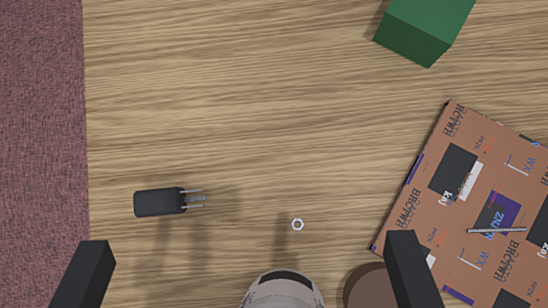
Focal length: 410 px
### How far does the camera sit from the spot at pixel (473,242)?
32.7 cm

### How long would a straight line from the cylinder seen at (369,287) to the cube seen at (422,27) be?
20.1 cm

### What's the straight distance from the plug seen at (163,201) over to the book seen at (478,192)?
25.5 cm

### Say how much deeper the spot at pixel (9,78) sits than the plug seen at (163,201).
92.6 cm

### what depth is the book seen at (478,192) at
33.1 cm

### Give me the range from the camera to the cube seen at (422,27).
30.8 cm

### how far away is the cylinder seen at (369,287) from the camera in this shot
30.9 cm

### What's the distance to the spot at pixel (408,79) from the camera position?
36.0 cm

